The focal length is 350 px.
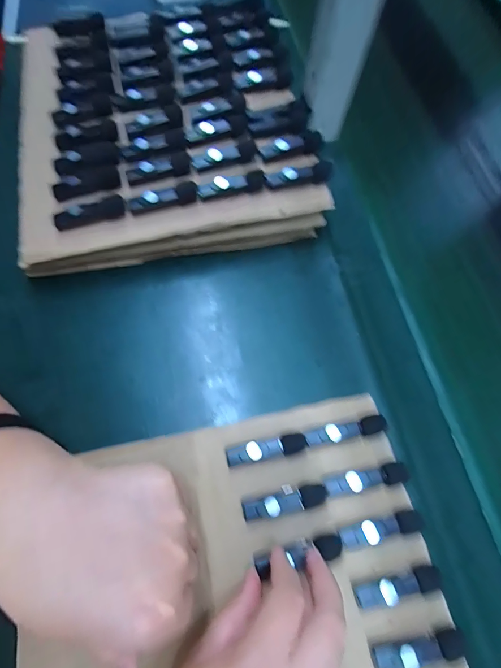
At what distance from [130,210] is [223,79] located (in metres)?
0.193

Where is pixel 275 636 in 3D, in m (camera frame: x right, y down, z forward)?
(0.014, 0.165, 0.188)

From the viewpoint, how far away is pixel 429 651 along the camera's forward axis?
0.232 m

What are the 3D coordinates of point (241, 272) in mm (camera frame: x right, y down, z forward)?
(-10, -63, 354)

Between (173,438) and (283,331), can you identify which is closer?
(173,438)

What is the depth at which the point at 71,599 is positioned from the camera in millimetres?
155

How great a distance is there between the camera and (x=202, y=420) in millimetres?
299

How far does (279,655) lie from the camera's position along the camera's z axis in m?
0.182

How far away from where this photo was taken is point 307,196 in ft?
1.098

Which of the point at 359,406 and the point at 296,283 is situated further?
the point at 296,283

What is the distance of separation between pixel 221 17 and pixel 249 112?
0.526 feet

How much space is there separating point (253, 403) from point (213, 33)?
42.2 cm

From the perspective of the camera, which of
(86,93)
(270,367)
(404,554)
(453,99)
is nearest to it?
(404,554)

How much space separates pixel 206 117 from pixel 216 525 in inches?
15.02

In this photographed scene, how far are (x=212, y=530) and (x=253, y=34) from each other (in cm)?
52.2

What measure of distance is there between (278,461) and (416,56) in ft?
1.745

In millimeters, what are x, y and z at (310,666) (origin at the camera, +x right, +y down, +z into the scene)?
(32, 177, 183)

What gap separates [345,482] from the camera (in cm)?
26.7

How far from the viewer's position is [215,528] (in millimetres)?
266

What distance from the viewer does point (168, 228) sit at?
324 millimetres

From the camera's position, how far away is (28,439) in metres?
0.201

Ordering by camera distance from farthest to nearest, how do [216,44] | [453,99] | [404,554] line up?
[453,99], [216,44], [404,554]
